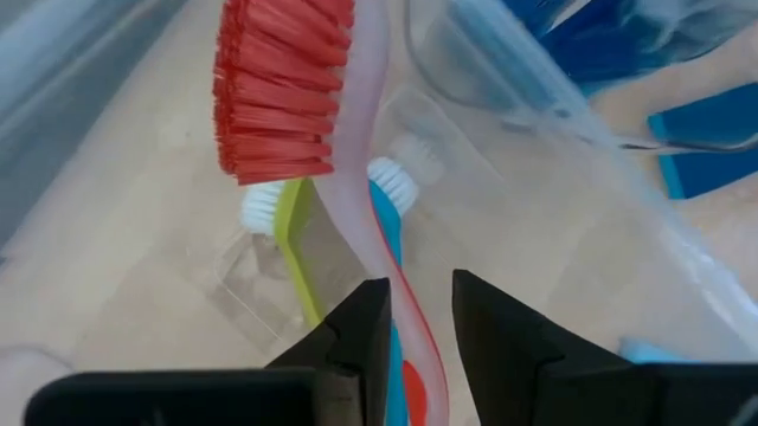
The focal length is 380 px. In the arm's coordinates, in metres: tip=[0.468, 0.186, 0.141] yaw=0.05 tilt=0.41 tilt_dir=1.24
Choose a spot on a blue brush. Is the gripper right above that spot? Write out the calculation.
Blue brush: pixel (391, 206)
Going straight down, the gripper lands at: (365, 253)
Error right in the picture: about 0.009 m
Error up in the picture: about 0.028 m
Picture right, in the arm's axes = (cos(yaw), sin(yaw)) = (cos(0.05), sin(0.05)) = (0.999, 0.050)
Picture up, in the arm's axes = (-sin(yaw), cos(yaw)) = (-0.050, 0.999)
Move = error right * picture right + error up * picture up = 0.009 * (0.999, 0.050) + 0.028 * (-0.050, 0.999) = (0.008, 0.028) m
Target = tip + move = (0.468, 0.186) + (0.008, 0.028) = (0.476, 0.214) m
Length of the move = sqrt(0.008^2 + 0.028^2) = 0.029 m
Lined up (within 0.02 m)? 0.029 >= 0.02, so no
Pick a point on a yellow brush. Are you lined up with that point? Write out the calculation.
Yellow brush: pixel (294, 241)
Going straight down, the gripper lands at: (365, 253)
Error right in the picture: about -0.044 m
Error up in the picture: about 0.007 m
Picture right, in the arm's axes = (cos(yaw), sin(yaw)) = (cos(0.05), sin(0.05)) = (0.999, 0.050)
Picture up, in the arm's axes = (-sin(yaw), cos(yaw)) = (-0.050, 0.999)
Move = error right * picture right + error up * picture up = -0.044 * (0.999, 0.050) + 0.007 * (-0.050, 0.999) = (-0.044, 0.005) m
Target = tip + move = (0.468, 0.186) + (-0.044, 0.005) = (0.424, 0.191) m
Length of the move = sqrt((-0.044)^2 + 0.005^2) = 0.044 m
Lined up (within 0.02 m)? 0.044 >= 0.02, so no
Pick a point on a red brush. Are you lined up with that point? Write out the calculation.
Red brush: pixel (286, 95)
Going straight down, the gripper lands at: (365, 253)
Error right in the picture: about -0.037 m
Error up in the picture: about 0.050 m
Picture right, in the arm's axes = (cos(yaw), sin(yaw)) = (cos(0.05), sin(0.05)) = (0.999, 0.050)
Picture up, in the arm's axes = (-sin(yaw), cos(yaw)) = (-0.050, 0.999)
Move = error right * picture right + error up * picture up = -0.037 * (0.999, 0.050) + 0.050 * (-0.050, 0.999) = (-0.039, 0.048) m
Target = tip + move = (0.468, 0.186) + (-0.039, 0.048) = (0.429, 0.234) m
Length of the move = sqrt((-0.039)^2 + 0.048^2) = 0.062 m
Lined up (within 0.02 m)? 0.062 >= 0.02, so no
